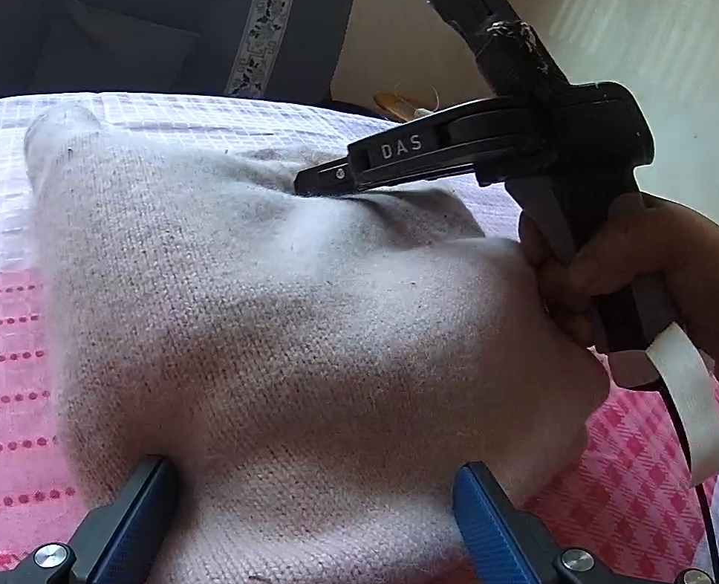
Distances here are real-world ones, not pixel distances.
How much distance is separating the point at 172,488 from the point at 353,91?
1.567 meters

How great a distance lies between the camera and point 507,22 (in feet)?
0.524

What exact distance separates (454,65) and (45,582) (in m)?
1.902

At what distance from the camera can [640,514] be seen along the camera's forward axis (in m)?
0.204

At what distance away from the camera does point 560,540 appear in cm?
17.0

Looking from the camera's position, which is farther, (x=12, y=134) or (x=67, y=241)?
(x=12, y=134)

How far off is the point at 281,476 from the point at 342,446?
1.8 cm

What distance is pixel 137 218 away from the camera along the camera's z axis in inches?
5.10

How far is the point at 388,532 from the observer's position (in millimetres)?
103

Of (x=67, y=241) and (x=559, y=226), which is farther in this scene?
(x=559, y=226)

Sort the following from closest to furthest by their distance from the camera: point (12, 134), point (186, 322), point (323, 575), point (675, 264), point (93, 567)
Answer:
point (93, 567)
point (323, 575)
point (186, 322)
point (675, 264)
point (12, 134)

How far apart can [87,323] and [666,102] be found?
1582mm

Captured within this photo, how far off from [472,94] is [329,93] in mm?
711

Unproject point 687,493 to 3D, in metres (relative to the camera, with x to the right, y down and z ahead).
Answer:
(0.238, 0.131, 0.239)

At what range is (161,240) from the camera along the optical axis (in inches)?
4.93

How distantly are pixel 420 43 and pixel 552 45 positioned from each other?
0.485m

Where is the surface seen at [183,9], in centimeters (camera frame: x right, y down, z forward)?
(-39.8, -69.9, 89.5)

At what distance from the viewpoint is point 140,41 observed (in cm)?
83.8

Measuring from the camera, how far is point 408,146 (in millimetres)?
173

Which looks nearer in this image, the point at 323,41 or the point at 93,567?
the point at 93,567

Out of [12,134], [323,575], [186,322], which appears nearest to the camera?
[323,575]

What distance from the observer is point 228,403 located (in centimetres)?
10.5

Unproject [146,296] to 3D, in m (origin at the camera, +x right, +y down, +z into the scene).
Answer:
(-0.056, 0.000, 0.112)
